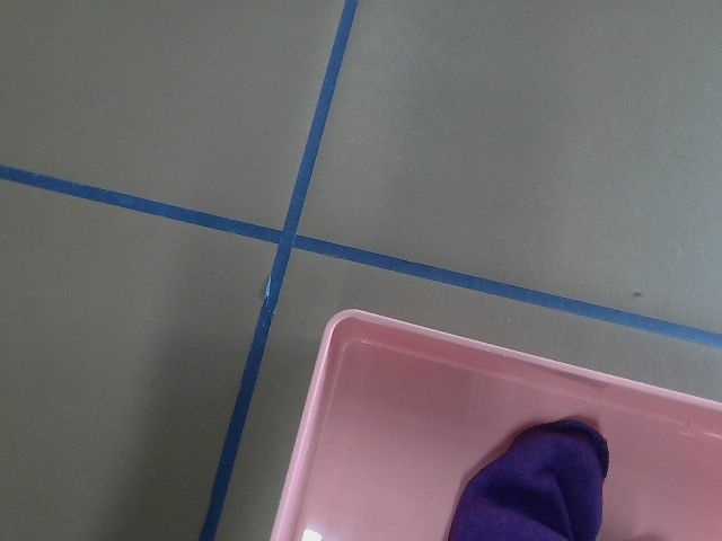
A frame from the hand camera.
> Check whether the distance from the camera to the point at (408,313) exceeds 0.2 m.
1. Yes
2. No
1. Yes
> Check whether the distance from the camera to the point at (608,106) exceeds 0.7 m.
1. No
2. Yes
1. No
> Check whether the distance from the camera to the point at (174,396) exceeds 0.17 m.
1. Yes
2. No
1. Yes
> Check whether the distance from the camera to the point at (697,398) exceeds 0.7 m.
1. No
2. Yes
1. No
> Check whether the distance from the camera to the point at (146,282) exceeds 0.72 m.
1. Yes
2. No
2. No
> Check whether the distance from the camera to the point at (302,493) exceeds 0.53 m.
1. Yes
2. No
2. No
